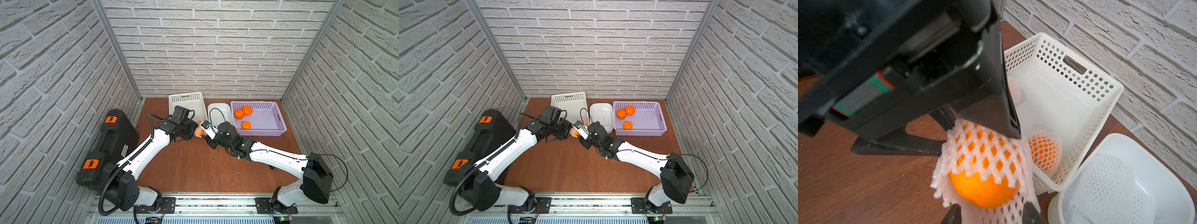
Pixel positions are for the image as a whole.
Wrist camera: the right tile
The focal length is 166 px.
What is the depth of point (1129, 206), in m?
0.296
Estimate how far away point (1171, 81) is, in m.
0.372
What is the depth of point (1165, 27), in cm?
35.1
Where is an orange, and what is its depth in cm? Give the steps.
Pixel: (983, 190)
Edges: (952, 185), (1014, 195)
Size in the image = sqrt((1014 - 952)^2 + (195 - 185)^2) = 63 px
True size ≈ 3.9 cm
Depth = focal length * true size / size in the image = 166 * 3.9 / 63 = 10.3 cm
